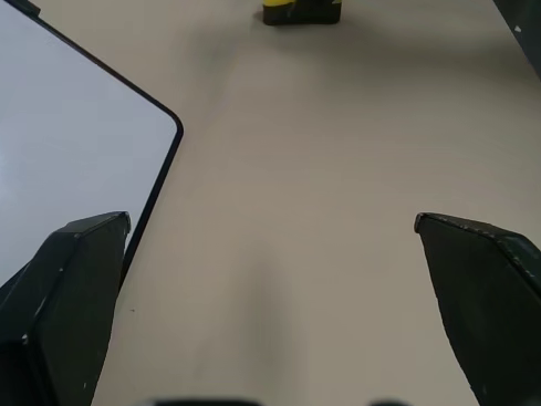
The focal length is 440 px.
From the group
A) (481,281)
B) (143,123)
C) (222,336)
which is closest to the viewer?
(481,281)

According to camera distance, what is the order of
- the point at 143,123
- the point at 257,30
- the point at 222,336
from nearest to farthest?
the point at 222,336
the point at 143,123
the point at 257,30

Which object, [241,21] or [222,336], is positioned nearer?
[222,336]

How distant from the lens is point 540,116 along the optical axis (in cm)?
29.4

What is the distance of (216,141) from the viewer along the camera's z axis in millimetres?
284

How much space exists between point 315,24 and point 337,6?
0.02 m

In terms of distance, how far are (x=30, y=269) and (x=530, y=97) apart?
33.6 centimetres

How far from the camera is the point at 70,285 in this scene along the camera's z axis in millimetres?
66

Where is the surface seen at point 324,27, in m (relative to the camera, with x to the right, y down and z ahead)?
(0.048, -0.156, 0.386)

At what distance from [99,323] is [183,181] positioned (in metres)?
0.18

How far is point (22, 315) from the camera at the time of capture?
58 mm

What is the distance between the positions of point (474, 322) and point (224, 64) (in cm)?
31.1

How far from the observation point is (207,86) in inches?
13.01

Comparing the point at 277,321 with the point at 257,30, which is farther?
the point at 257,30

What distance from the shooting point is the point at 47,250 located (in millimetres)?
70

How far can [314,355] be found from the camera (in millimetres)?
181

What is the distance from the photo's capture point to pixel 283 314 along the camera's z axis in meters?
0.20

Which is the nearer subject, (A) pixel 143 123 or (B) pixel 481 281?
(B) pixel 481 281

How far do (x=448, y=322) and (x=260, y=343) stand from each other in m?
0.11

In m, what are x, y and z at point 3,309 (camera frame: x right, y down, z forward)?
(-0.037, 0.015, 0.059)

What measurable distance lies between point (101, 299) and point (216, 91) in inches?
10.43

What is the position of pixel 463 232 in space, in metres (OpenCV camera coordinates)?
(0.037, 0.006, 0.087)

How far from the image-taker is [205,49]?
1.215 feet
